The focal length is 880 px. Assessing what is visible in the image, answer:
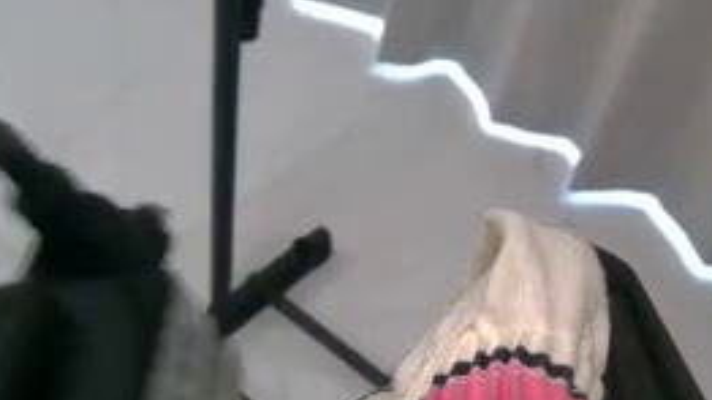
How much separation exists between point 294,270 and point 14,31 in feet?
1.994

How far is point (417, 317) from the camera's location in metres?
1.192

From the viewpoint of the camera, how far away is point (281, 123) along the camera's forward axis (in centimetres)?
140.3

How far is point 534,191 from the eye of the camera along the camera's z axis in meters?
1.353

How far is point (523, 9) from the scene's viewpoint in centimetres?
125.0

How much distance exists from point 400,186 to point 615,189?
1.058ft

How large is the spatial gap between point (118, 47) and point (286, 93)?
26.4cm

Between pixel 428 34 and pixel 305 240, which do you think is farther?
pixel 428 34

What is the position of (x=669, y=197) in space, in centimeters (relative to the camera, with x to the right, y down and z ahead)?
(45.7, -0.6, 124.3)

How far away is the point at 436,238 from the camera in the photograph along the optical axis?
128.7cm

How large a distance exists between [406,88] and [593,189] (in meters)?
0.359

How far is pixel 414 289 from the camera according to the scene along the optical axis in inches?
48.21

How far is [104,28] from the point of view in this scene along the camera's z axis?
4.837 feet

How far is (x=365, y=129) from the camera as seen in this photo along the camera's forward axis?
1.412 metres

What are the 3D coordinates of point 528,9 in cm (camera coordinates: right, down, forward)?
(24.3, -26.4, 124.1)

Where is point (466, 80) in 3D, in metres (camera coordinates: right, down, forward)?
(0.177, -0.187, 1.407)

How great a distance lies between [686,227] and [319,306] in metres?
0.541

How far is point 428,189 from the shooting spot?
4.406 feet

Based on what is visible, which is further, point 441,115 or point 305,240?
point 441,115

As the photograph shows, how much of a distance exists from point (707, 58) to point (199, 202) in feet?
2.348
